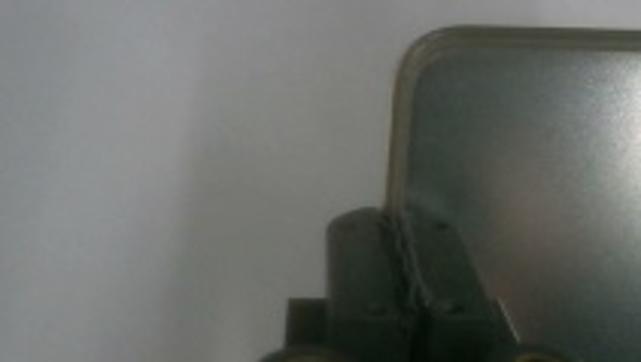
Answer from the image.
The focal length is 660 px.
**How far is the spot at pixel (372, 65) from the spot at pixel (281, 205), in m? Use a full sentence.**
The spot at pixel (372, 65) and the spot at pixel (281, 205) are 0.053 m apart.

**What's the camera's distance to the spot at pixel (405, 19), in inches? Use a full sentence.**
The spot at pixel (405, 19) has a depth from the camera of 8.0 in.

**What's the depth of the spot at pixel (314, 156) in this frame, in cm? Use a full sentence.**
From the viewpoint of this photo, the spot at pixel (314, 156) is 17.7 cm away.

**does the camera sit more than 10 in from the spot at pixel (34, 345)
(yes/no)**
No

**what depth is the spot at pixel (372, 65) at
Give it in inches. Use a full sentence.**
From the viewpoint of this photo, the spot at pixel (372, 65) is 7.6 in away.

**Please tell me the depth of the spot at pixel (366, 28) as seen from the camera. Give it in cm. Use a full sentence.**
The spot at pixel (366, 28) lies at roughly 19.8 cm from the camera.

